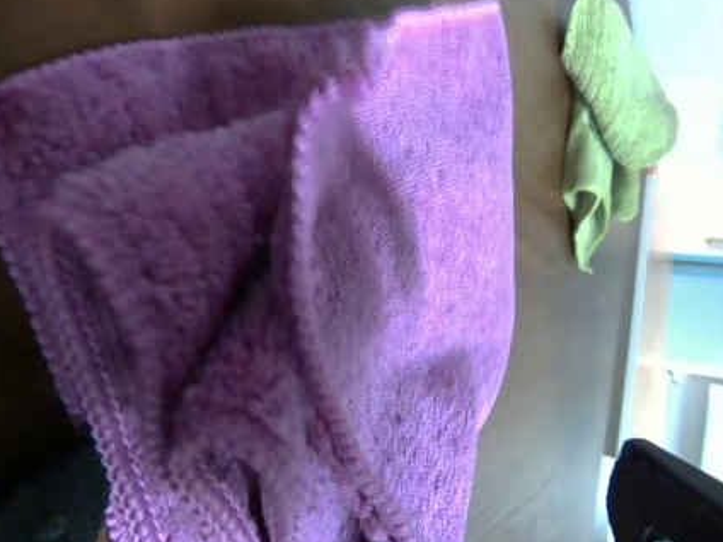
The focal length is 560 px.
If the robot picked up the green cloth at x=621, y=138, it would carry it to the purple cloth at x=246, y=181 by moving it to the left in the frame.
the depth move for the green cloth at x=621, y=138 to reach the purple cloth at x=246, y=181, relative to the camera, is closer
